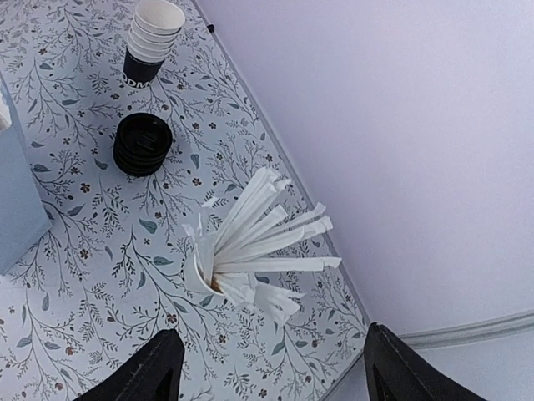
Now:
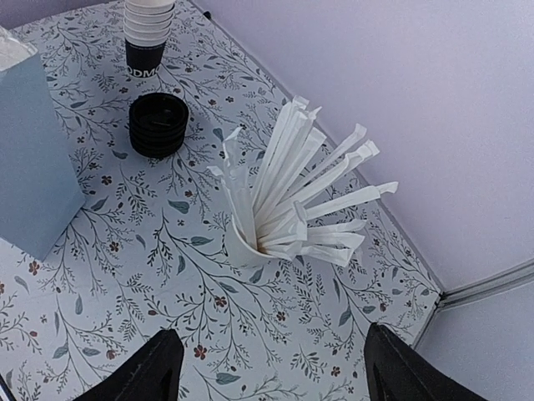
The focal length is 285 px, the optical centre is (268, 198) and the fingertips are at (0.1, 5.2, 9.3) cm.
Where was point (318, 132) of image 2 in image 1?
[281, 208]
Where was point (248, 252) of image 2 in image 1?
[203, 287]
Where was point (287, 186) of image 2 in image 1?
[247, 241]
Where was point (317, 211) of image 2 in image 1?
[269, 266]
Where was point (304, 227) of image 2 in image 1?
[252, 293]
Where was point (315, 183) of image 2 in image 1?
[272, 243]
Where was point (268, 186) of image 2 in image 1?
[230, 233]
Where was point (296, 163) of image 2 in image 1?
[258, 226]
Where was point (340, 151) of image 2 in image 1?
[299, 221]
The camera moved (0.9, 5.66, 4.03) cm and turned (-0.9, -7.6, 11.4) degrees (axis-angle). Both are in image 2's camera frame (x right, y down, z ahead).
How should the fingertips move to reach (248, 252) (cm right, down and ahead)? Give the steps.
Same point in image 1: (203, 287)
Lens distortion: too large to triangulate
Estimated depth ~ 30.9 cm
Right of the camera = (x - centre x) * depth / focal length = (248 - 268) * 30.9 / 285 = -2.2 cm
Down from the camera = (y - centre y) * depth / focal length = (252 - 198) * 30.9 / 285 = 5.9 cm
From the fingertips = (right, down, depth) - fingertips = (-2.2, 5.9, 30.9) - (0.1, 5.2, 9.3) = (-2.3, 0.7, 21.6) cm
If I closed now, would that point be between the fingertips? no
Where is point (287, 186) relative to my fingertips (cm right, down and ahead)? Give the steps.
Same point in image 1: (247, 241)
Lens distortion: small
Corrected for the turn = (247, 241) rotated by (0.9, 7.6, -11.4) degrees = (293, 236)
Parallax in y = 236 - 186 = 50 px
Pixels from centre = 236 - 198 = 38 px
Depth = (focal length * move down - pixels from centre * move ahead) / parallax = (285 * 5.66 - 38 * 4.03) / 50 = (1613.1 - 153.14) / 50 = 1459.96 / 50 = 29.2 cm
Right of the camera = (x - centre x) * depth / focal length = (287 - 268) * 29.2 / 285 = 1.9 cm
Down from the camera = (y - centre y) * depth / focal length = (186 - 198) * 29.2 / 285 = -1.2 cm
From the fingertips = (right, down, depth) - fingertips = (1.9, -1.2, 29.2) - (0.1, 5.2, 9.3) = (1.8, -6.4, 19.9) cm
If I closed now, would that point be between the fingertips? no
